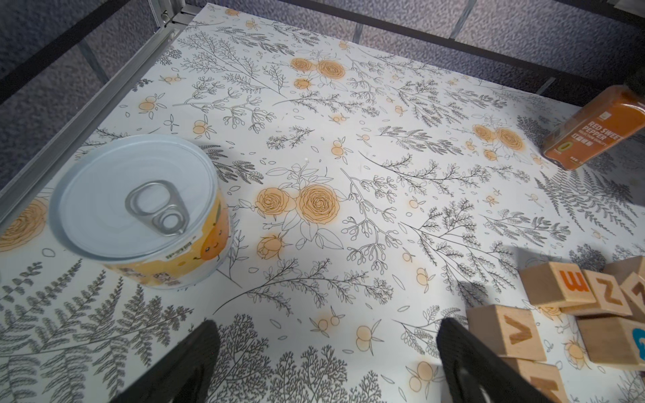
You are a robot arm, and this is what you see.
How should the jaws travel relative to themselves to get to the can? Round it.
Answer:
10 cm left, 3 cm up and 4 cm forward
